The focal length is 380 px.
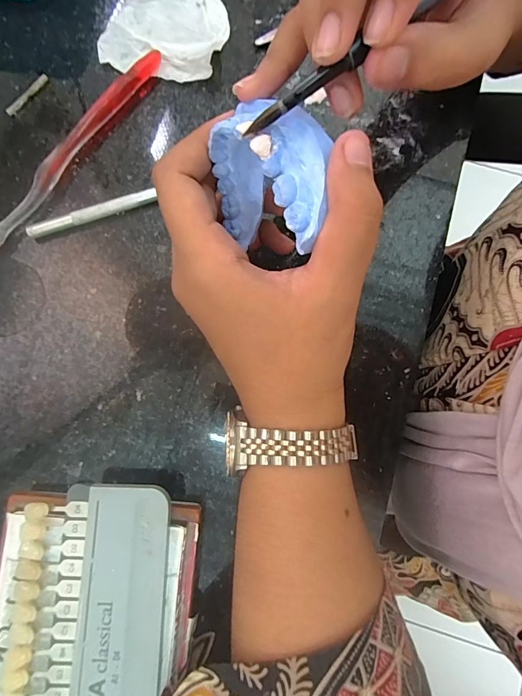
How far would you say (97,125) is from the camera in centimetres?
23.5

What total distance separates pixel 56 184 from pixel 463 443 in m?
0.277

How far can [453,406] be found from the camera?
21.2 centimetres

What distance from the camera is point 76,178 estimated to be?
0.231 meters

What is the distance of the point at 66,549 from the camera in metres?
0.179

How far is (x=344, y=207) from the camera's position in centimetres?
12.1

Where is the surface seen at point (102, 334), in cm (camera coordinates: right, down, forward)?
(-9.3, -0.9, 21.9)

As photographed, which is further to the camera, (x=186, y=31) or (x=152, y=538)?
(x=186, y=31)

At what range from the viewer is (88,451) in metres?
0.210

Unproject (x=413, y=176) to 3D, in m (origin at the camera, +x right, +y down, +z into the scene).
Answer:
(0.097, -0.111, 0.241)

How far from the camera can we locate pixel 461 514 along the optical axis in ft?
0.622

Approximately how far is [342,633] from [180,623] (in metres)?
0.084

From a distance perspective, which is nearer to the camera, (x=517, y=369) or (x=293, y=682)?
(x=293, y=682)

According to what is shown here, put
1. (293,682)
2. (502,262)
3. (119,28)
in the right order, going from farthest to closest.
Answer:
(119,28), (502,262), (293,682)

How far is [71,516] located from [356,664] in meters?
0.134

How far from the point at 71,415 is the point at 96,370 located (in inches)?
1.12

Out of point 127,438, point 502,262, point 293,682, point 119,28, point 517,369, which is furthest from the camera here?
point 119,28

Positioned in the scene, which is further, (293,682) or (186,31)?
(186,31)

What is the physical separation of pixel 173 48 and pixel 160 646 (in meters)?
0.343

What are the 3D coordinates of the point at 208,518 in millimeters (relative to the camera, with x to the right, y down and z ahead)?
(-29, 91, 209)

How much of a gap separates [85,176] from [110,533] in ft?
0.679

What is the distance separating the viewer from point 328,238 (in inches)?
4.94

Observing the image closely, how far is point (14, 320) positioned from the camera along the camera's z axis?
217 mm
